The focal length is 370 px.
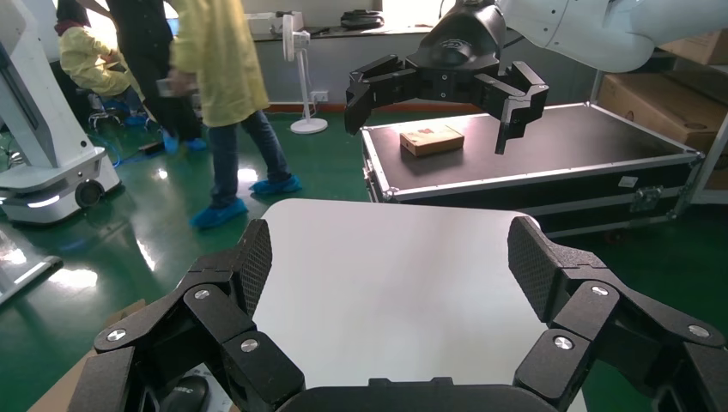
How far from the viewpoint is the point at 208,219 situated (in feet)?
6.801

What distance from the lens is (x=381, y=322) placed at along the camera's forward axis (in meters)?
0.460

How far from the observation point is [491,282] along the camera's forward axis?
494 mm

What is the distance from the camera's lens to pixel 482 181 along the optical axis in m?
1.637

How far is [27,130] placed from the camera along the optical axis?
2047 mm

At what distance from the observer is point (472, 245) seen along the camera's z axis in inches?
21.56

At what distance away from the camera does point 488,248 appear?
542 millimetres

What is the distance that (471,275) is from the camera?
1.657 feet

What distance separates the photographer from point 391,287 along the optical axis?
49.9cm
